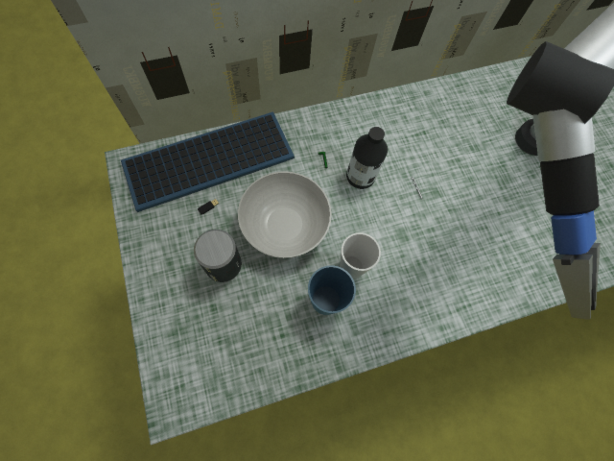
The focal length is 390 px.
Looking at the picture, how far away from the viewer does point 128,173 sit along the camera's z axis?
0.836 metres

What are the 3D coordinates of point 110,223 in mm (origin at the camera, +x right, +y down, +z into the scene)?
(-804, -29, 1592)

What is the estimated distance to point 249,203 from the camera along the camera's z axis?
803 mm

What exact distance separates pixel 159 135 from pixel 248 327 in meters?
0.855

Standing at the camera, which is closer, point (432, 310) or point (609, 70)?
point (609, 70)

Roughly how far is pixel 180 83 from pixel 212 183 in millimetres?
473

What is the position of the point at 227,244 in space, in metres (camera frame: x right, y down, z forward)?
(-0.141, 0.025, 0.691)

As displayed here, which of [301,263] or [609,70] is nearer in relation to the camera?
[609,70]

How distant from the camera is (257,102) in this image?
131.5 centimetres

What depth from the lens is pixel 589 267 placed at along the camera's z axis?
40.0 centimetres

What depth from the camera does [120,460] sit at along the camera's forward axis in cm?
129.9

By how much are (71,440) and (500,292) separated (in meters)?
1.423

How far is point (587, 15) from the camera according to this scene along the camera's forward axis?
1.435 m

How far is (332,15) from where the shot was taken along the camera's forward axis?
108.2 centimetres

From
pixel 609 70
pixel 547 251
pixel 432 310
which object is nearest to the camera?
pixel 609 70

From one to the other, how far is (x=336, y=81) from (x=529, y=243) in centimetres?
82.8

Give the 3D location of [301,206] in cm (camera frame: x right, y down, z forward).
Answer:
(-1.1, -5.3, 83.6)

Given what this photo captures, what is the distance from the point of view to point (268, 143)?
34.56 inches

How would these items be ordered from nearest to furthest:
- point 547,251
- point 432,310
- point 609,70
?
point 609,70 → point 432,310 → point 547,251

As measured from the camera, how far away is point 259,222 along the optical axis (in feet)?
2.684

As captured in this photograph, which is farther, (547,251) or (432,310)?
(547,251)

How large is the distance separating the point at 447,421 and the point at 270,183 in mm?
1134

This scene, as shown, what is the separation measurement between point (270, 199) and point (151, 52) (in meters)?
0.544
